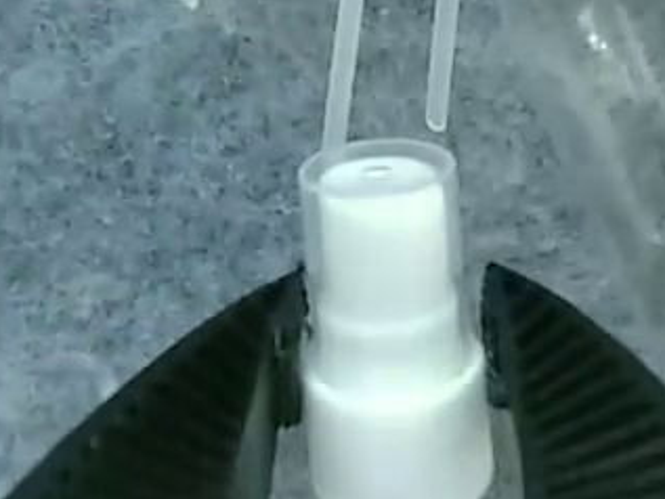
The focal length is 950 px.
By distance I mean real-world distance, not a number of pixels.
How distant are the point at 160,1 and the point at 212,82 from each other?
0.01 metres

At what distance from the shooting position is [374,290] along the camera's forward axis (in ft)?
0.37

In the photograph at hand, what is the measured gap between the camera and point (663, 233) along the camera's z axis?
0.422 feet

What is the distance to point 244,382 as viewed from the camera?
110 millimetres

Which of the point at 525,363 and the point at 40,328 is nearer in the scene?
the point at 525,363

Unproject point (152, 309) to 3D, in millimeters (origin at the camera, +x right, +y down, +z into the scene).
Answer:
(-27, 9, 142)

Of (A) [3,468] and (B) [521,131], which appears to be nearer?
(B) [521,131]

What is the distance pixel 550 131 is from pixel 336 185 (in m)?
0.03

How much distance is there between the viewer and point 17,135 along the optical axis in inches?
5.55

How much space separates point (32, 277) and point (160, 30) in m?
0.04

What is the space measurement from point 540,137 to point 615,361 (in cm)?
3.5

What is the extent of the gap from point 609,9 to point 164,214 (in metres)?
0.07

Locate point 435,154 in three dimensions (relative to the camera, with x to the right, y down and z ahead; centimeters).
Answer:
(1.3, -1.2, 12.0)

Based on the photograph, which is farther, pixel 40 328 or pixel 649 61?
pixel 40 328

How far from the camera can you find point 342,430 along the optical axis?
11.7cm

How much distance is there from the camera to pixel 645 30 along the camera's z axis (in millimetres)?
124

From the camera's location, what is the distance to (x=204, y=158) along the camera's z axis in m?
0.14

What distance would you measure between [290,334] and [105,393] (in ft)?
0.13

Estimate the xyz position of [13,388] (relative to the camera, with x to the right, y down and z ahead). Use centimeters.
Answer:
(-4.8, 2.1, 14.8)

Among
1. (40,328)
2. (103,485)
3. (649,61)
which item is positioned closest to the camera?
(103,485)

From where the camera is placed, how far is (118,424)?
104 millimetres

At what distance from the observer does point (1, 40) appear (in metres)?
0.14

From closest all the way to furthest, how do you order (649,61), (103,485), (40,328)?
(103,485) → (649,61) → (40,328)
